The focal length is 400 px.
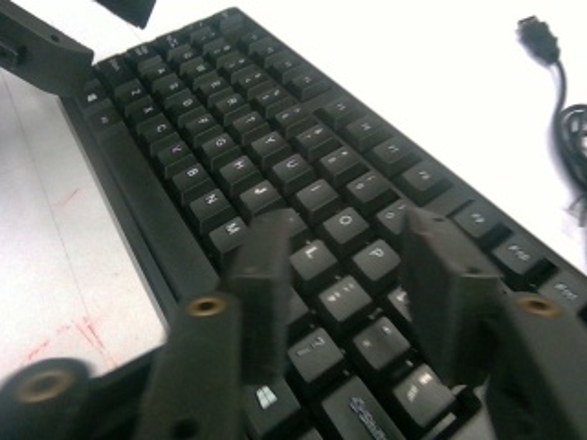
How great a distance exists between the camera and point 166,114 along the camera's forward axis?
0.699 ft

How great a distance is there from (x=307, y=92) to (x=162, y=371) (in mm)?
175

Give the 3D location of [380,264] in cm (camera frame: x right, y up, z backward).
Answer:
(3.1, -1.6, -14.1)

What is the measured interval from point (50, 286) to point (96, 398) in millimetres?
139

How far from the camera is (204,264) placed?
152 millimetres

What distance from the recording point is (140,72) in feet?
0.766

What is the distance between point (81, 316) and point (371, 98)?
0.184 metres

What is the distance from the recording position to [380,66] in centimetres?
24.9

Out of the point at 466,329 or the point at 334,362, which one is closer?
the point at 466,329

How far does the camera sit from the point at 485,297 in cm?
7.1

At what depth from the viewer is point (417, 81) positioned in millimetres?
237

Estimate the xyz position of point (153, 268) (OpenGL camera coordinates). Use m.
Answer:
(-0.055, -0.019, -0.158)

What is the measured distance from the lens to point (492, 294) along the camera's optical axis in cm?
7.1

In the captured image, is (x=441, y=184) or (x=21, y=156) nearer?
(x=441, y=184)

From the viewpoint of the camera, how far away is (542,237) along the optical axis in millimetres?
168

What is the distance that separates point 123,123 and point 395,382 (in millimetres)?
177
